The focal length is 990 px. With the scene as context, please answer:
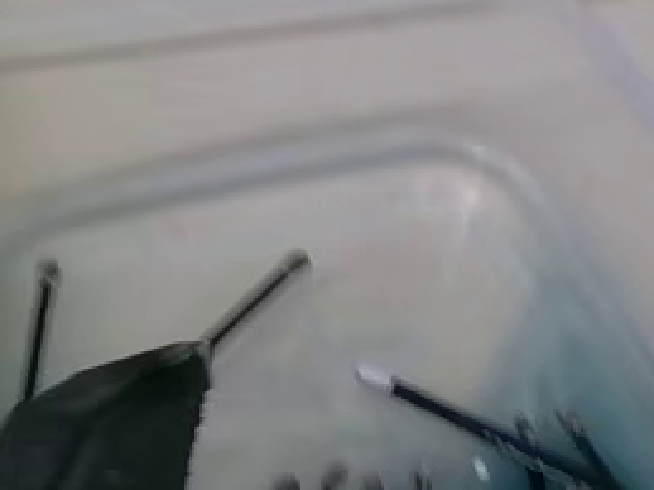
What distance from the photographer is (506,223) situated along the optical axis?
0.870ft

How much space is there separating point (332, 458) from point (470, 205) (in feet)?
0.289

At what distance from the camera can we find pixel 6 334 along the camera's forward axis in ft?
0.749

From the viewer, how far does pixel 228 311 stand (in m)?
0.235

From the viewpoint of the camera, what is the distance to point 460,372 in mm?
234

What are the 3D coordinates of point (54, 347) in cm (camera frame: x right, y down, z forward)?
(-5.9, 2.3, 22.6)

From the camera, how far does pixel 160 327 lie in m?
0.233

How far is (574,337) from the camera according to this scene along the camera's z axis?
241 mm

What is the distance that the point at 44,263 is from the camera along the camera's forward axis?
0.796 feet

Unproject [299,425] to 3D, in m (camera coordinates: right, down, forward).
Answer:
(-0.006, 0.040, 0.217)

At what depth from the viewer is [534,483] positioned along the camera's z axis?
21.3 centimetres

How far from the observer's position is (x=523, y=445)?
0.713ft

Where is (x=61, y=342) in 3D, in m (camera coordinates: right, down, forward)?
(-0.058, 0.022, 0.228)
